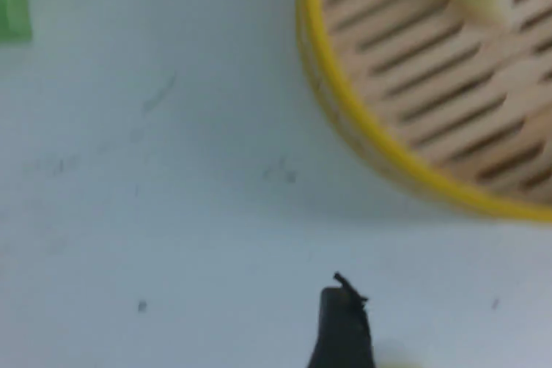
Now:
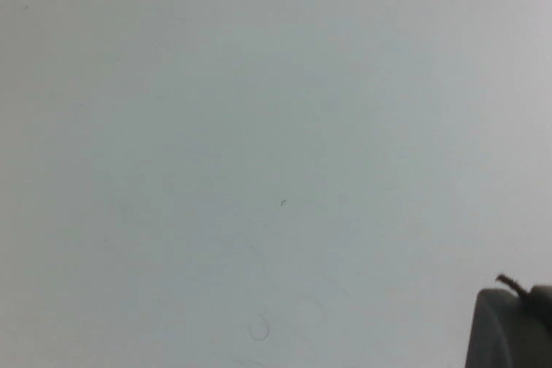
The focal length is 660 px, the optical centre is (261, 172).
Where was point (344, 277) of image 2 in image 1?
out of view
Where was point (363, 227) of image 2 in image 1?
out of view
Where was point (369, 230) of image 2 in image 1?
out of view
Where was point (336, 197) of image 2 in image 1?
out of view
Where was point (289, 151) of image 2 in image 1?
out of view
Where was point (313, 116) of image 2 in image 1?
out of view
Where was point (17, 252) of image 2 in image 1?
out of view
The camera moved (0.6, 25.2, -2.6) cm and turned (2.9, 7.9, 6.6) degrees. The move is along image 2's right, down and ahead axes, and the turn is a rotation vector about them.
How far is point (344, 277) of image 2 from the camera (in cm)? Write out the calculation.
Match in image 1: out of view, so can't triangulate
Estimated depth ≈ 34.2 cm
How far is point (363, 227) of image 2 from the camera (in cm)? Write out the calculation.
Match in image 1: out of view, so can't triangulate
Estimated depth ≈ 34.7 cm
